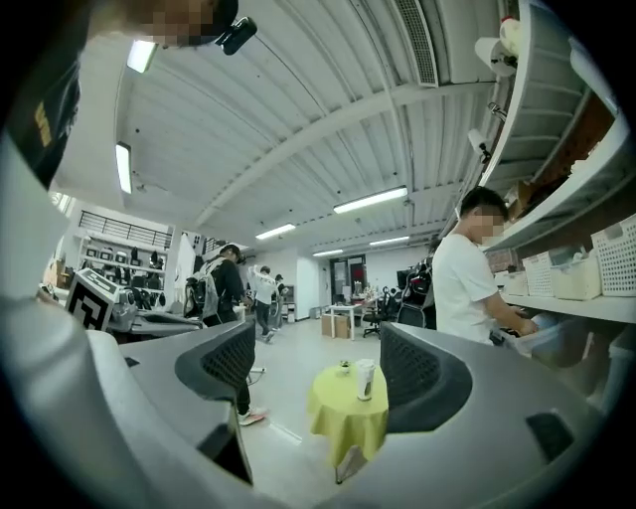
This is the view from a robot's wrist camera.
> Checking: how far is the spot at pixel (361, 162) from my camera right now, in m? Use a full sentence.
From the viewpoint of this photo, the spot at pixel (361, 162) is 1.92 meters away.
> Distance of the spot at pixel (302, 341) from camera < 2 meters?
No.
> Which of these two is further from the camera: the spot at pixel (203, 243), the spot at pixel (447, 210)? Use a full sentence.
In this photo, of the spot at pixel (203, 243) and the spot at pixel (447, 210), the more distant one is the spot at pixel (203, 243).
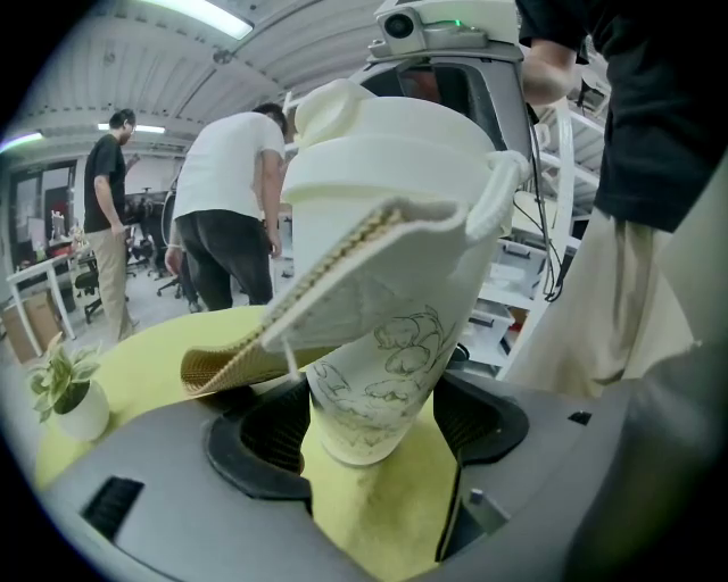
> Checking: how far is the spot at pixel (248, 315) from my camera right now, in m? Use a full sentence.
From the viewpoint of this photo, the spot at pixel (248, 315) is 0.28 meters away.
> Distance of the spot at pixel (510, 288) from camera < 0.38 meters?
No.
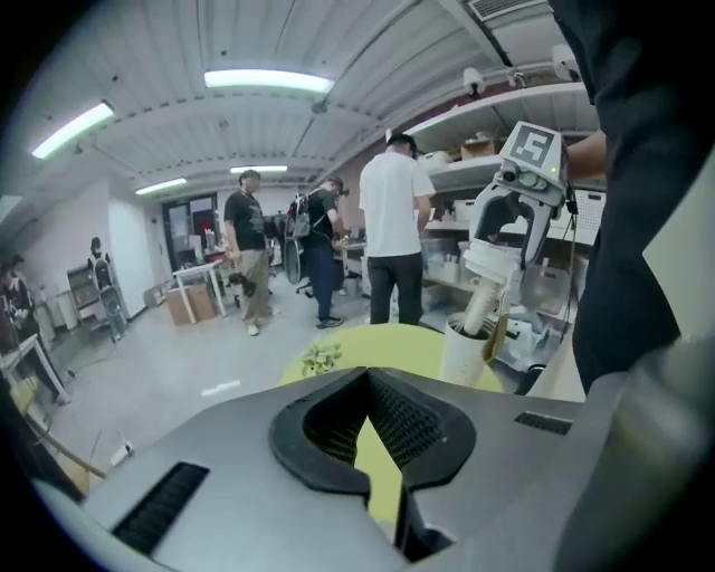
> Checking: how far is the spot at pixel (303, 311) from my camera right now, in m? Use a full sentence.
From the viewpoint of this photo, the spot at pixel (303, 311) is 2.20 meters away.
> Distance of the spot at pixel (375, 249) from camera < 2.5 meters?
Yes.
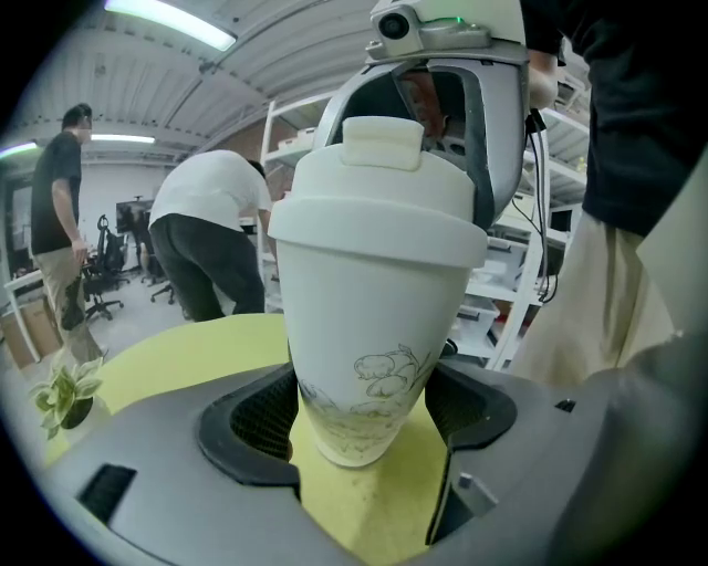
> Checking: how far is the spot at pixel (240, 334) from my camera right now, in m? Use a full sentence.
From the viewpoint of this photo, the spot at pixel (240, 334) is 0.25 meters away.
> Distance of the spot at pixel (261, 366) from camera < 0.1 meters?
No.
